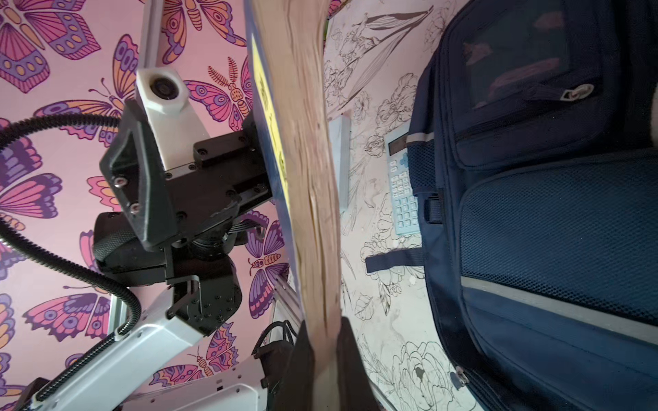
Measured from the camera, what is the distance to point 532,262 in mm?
190

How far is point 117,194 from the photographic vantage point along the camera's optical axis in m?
0.161

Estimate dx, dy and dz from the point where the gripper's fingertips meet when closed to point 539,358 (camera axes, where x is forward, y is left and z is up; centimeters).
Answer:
(8.3, -16.7, -6.4)

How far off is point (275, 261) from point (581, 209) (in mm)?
679

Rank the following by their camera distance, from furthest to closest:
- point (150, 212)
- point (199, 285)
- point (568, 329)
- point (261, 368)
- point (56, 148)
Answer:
point (56, 148), point (261, 368), point (199, 285), point (568, 329), point (150, 212)

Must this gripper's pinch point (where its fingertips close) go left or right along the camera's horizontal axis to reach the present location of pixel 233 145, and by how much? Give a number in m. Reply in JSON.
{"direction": "left", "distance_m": 0.064}

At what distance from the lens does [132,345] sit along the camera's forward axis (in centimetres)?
24.7

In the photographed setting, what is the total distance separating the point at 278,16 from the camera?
6.4cm

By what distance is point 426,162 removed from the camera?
0.305m

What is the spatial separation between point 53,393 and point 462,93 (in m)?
0.526

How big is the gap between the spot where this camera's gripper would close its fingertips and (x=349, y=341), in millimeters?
20

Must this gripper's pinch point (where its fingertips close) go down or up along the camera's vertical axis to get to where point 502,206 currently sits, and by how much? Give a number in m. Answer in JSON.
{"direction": "up", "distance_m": 0.045}

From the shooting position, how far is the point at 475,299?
0.738 ft

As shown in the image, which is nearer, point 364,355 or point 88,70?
point 364,355

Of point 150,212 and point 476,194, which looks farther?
point 476,194

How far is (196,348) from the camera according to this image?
0.646m

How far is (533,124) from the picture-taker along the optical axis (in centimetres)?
20.5

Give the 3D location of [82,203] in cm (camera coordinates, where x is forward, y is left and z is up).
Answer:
(48.4, 50.5, -0.8)

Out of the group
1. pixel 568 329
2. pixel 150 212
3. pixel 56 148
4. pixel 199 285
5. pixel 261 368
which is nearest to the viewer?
pixel 150 212

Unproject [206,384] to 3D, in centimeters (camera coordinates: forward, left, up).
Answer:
(35.3, 17.9, -26.5)

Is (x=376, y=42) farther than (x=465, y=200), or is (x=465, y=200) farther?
(x=376, y=42)

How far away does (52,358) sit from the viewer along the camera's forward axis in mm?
491

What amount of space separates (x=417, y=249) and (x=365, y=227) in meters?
0.115

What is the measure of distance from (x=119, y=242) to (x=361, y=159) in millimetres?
383

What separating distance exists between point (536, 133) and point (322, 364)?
0.248m

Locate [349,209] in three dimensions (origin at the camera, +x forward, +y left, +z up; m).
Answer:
(0.480, -0.055, -0.019)

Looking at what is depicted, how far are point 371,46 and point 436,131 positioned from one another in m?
0.290
